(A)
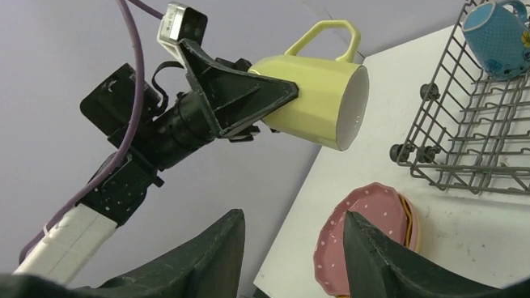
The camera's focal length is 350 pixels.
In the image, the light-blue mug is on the right.
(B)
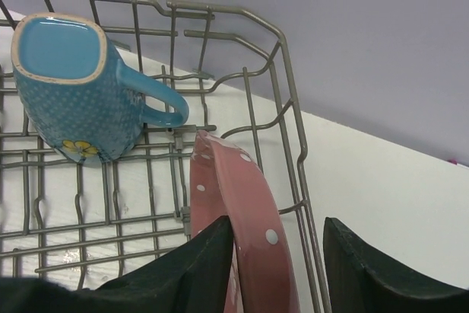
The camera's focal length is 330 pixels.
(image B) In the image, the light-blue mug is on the left.
